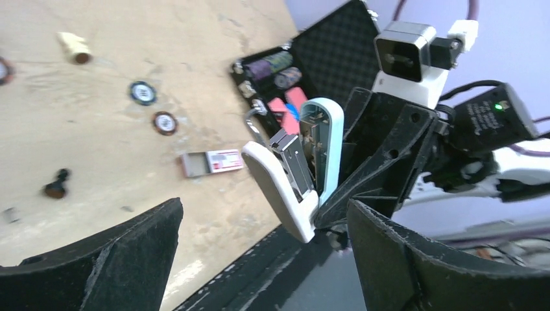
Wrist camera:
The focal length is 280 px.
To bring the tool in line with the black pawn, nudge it left.
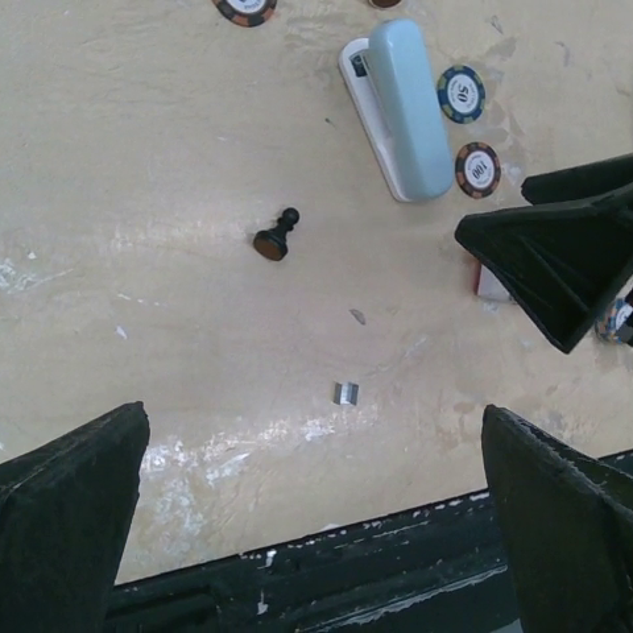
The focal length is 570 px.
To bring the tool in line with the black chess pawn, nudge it left.
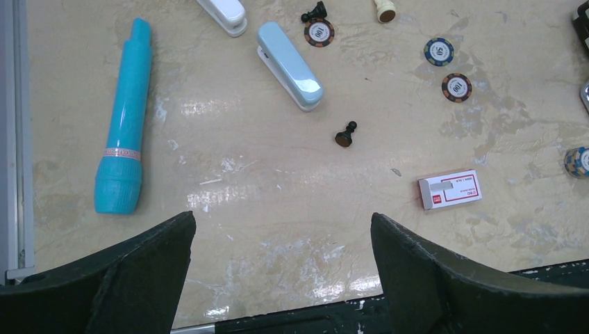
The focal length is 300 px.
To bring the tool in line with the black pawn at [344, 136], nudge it right.
